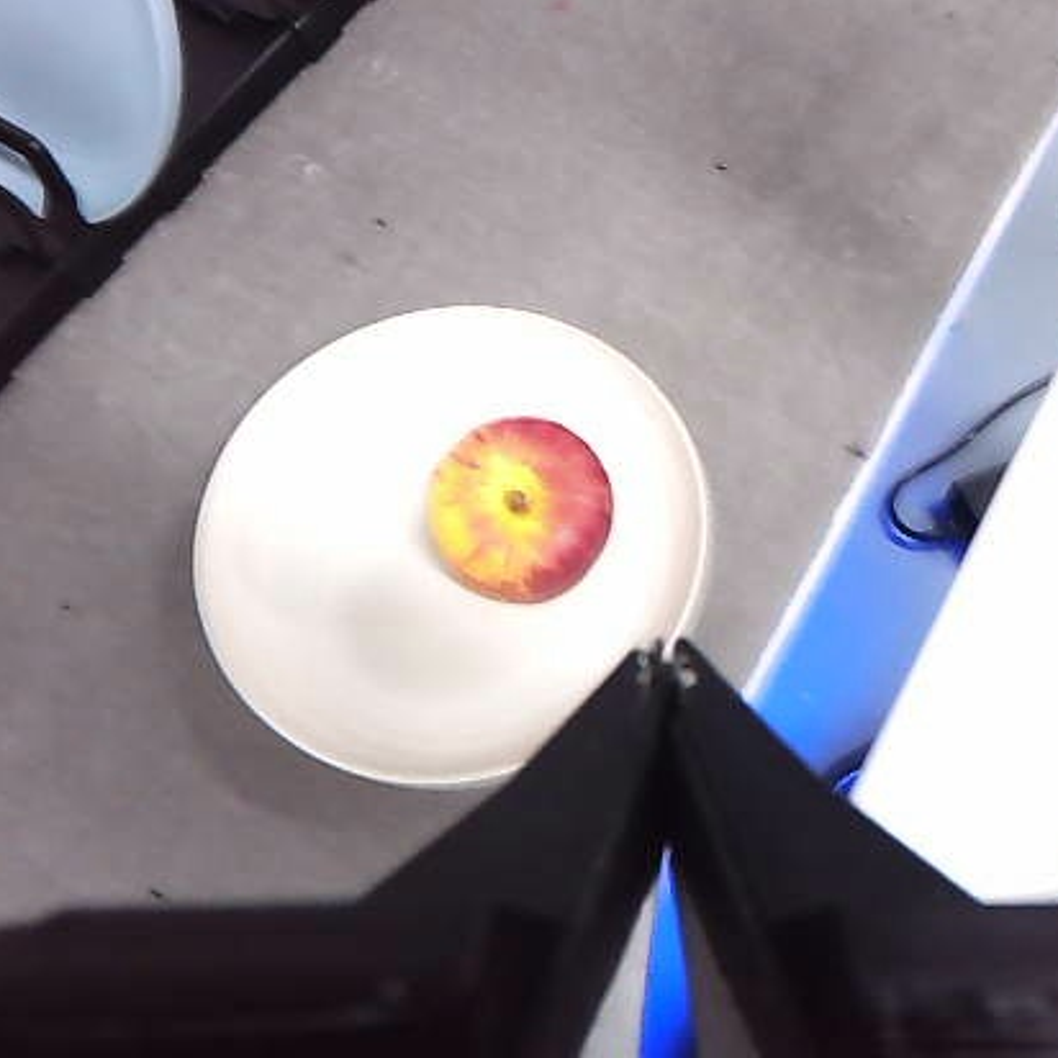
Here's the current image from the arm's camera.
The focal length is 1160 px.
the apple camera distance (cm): 47.5
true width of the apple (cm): 7.5
